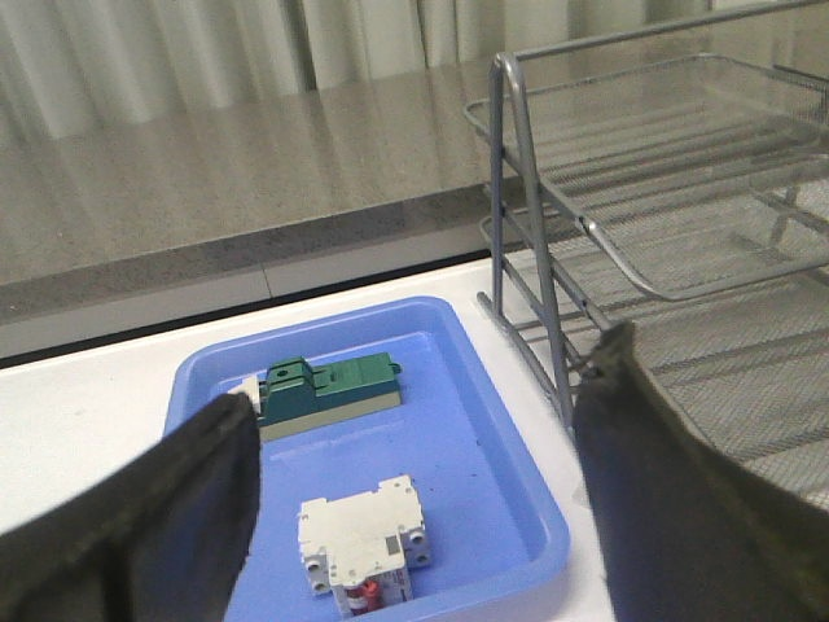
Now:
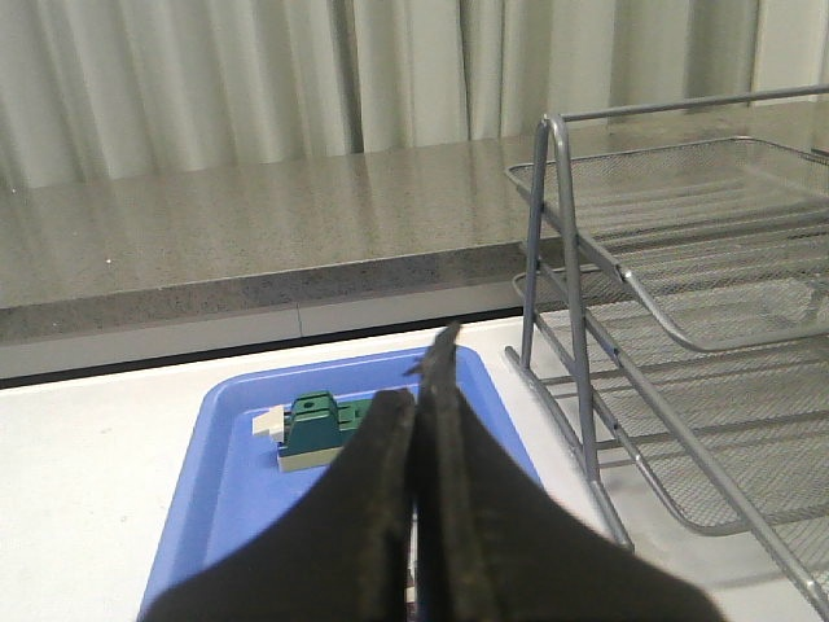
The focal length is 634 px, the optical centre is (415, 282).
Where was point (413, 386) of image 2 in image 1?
[388, 342]
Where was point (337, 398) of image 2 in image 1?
[313, 361]
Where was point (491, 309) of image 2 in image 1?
[460, 253]
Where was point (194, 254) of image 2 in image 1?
[150, 220]
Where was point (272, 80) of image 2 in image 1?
[212, 19]
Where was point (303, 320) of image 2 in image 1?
[271, 281]
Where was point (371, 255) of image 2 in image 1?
[333, 208]
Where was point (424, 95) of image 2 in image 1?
[375, 22]
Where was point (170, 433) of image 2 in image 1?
[146, 409]
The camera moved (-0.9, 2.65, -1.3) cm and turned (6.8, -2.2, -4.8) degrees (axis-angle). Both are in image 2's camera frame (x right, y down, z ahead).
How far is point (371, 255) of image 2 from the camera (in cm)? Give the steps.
Match in image 1: (333, 208)
Lens distortion: small
With the camera's turn undone = (333, 208) rotated by (-6.8, 2.2, 4.8) degrees = (361, 278)
Parallax in y = 278 − 255 = 23 px
Pixels from centre = 278 − 282 = -4 px
Depth = (focal length × move down − pixels from centre × move ahead) ÷ parallax = (634 × 2.65 − (-4) × (-1.3)) ÷ 23 = (1680.1 − 5.2) ÷ 23 = 1674.9 ÷ 23 = 72.8 cm
